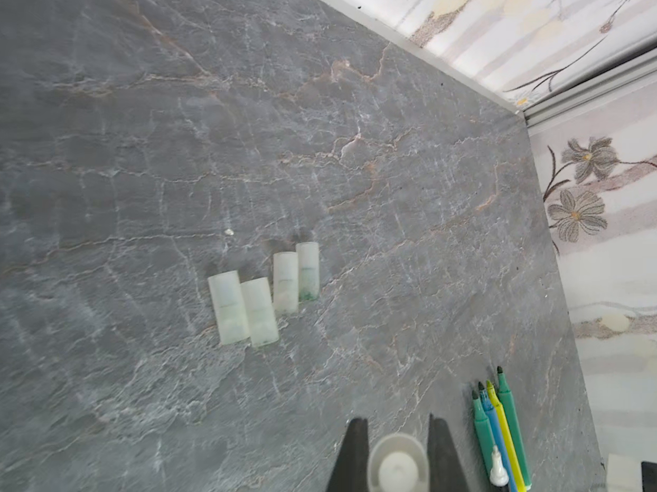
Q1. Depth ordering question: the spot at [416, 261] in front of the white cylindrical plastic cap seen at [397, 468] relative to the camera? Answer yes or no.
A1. no

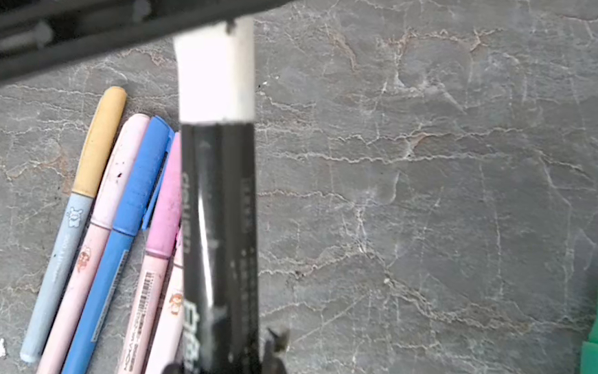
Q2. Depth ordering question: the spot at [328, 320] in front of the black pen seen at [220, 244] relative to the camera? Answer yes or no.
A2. no

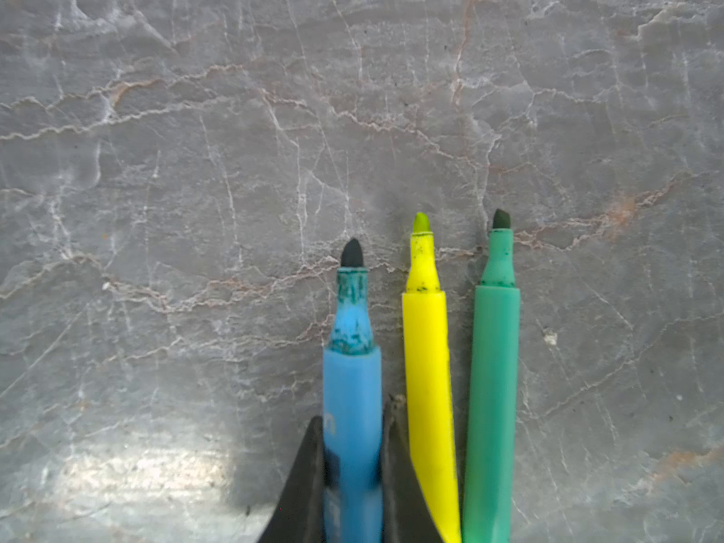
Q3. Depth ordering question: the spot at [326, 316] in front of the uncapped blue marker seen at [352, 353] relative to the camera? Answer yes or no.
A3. no

